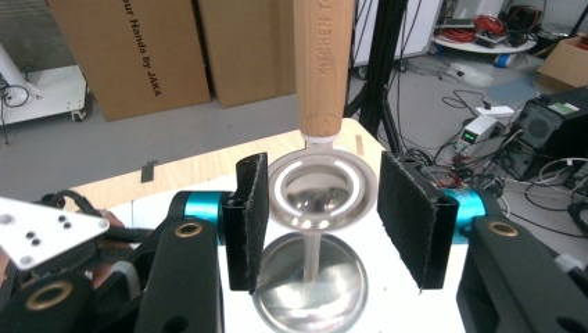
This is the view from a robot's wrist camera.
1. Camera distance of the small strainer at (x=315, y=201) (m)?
That's 0.168 m.
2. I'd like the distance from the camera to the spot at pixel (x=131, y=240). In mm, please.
The camera is 298 mm from the spot at pixel (x=131, y=240).
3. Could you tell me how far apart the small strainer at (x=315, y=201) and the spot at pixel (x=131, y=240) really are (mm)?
~223 mm
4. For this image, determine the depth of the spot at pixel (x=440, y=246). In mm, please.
It's about 74 mm away.
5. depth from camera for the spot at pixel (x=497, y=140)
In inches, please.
About 61.6 in.
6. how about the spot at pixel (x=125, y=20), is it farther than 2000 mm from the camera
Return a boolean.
false
